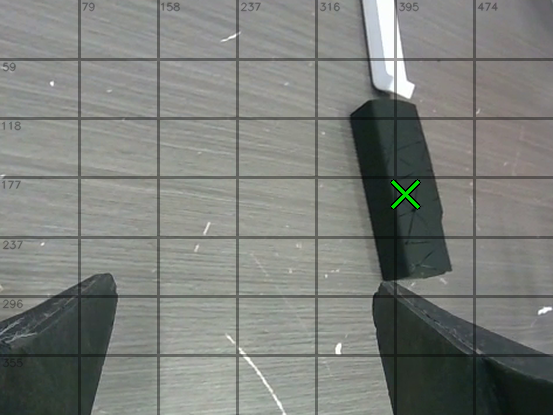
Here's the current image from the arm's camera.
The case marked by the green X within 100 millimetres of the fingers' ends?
no
